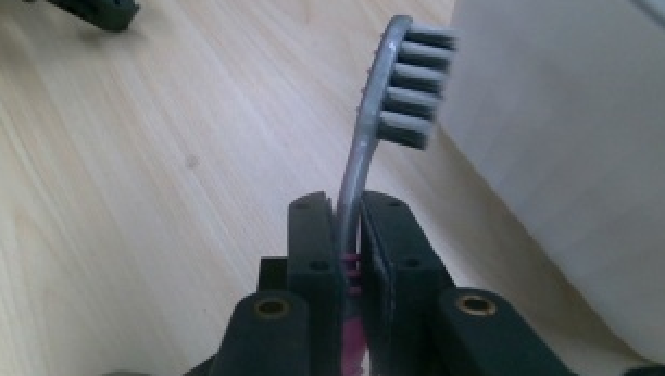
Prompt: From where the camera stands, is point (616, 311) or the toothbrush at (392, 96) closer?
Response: The toothbrush at (392, 96).

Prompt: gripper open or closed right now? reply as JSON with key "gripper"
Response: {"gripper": "closed"}

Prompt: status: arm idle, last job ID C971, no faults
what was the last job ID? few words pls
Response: job ID C971

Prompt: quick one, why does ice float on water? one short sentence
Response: Ice is less dense than liquid water.

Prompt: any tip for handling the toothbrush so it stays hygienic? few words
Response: don't touch the bristles

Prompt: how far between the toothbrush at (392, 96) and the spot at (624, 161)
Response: 6.8cm.

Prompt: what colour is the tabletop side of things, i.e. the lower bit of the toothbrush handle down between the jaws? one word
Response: pink

